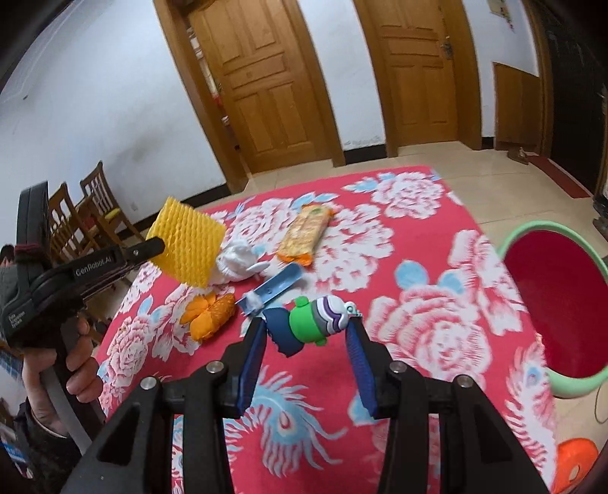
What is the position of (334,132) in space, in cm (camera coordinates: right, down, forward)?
(22.7, -98.7, 154.6)

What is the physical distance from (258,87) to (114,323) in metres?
1.953

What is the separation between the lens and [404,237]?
0.813 ft

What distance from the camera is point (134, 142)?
1.422 m

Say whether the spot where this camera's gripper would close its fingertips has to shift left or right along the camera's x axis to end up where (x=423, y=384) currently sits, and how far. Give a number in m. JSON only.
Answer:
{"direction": "right", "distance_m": 0.038}

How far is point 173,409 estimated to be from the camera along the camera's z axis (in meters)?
0.060

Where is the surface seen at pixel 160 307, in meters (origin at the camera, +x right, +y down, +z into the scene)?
(-0.200, 0.061, 0.277)

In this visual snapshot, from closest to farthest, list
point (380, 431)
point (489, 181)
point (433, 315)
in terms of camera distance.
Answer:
point (380, 431), point (433, 315), point (489, 181)

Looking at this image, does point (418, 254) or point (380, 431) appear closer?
point (380, 431)

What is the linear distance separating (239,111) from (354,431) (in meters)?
2.180

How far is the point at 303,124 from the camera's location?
1680 millimetres

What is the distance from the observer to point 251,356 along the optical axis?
0.085 meters

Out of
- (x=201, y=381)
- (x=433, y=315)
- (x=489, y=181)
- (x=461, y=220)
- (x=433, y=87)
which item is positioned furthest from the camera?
(x=433, y=87)

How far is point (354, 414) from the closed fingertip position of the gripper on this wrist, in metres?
0.079

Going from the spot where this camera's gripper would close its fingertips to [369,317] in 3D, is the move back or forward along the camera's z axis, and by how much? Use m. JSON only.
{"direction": "forward", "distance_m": 0.063}

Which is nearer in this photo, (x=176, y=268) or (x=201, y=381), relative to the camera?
(x=201, y=381)

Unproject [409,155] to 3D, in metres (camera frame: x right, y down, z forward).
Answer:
(0.858, -0.886, 1.619)

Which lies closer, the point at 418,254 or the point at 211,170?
the point at 418,254

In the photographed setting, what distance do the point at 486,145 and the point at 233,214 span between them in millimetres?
2341

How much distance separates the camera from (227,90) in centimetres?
150.2

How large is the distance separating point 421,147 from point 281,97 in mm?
1275

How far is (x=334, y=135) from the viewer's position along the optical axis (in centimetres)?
156.0

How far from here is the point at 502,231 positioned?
85.9cm

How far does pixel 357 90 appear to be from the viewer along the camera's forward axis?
1.293m

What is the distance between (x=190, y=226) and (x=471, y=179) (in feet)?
5.529

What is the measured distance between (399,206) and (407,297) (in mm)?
149

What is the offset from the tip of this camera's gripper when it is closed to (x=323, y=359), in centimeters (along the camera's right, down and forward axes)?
(1.4, 4.0, 4.7)
